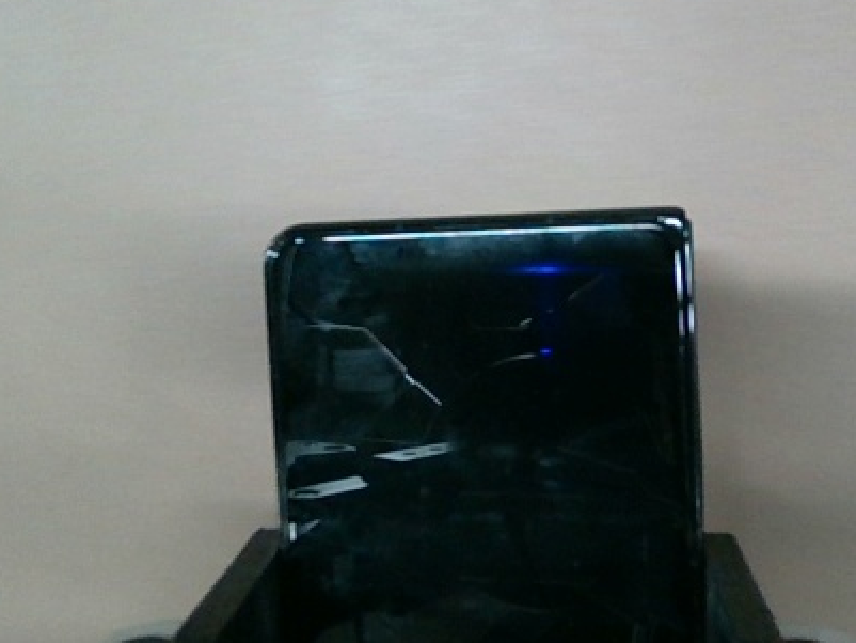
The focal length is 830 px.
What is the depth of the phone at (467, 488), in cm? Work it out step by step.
Physical size ≈ 6.8 cm
Endpoints: (281, 496), (699, 479)
Size in pixels = √((699 - 281)² + (496 - 479)²) = 418 px
Distance from the camera = focal length · physical size / size in pixels = 830 · 6.8 / 418 = 13.5 cm
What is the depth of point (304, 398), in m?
0.135
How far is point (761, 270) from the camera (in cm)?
20.1
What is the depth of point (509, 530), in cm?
13.2
